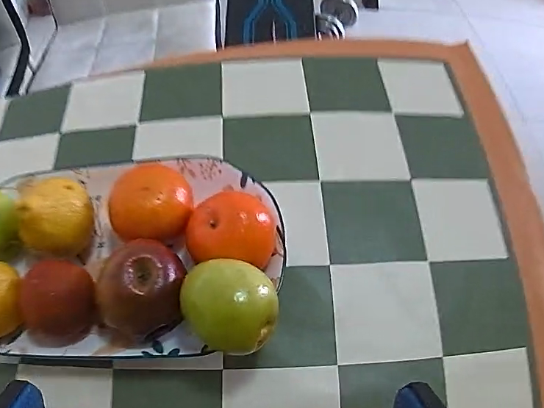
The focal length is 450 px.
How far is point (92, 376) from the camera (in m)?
0.320
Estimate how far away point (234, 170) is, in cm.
34.5
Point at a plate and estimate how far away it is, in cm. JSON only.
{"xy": [209, 176], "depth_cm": 35.5}
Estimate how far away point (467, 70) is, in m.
0.403
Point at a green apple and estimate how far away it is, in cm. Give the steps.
Location: (226, 298)
Edge pixels: (181, 306), (278, 306)
Apparent size = 278 - 181 = 97 px
Real size ~ 5.7 cm
Distance = focal length * real size / apparent size = 450 * 5.7 / 97 = 26.4 cm
